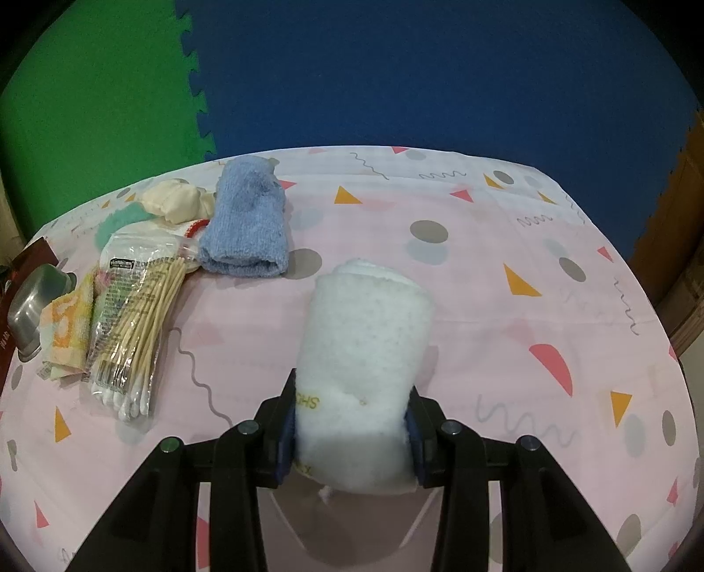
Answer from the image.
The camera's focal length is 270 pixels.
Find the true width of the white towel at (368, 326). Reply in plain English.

My estimate is 4.2 cm.

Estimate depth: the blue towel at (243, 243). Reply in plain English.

I'd estimate 15.1 cm.

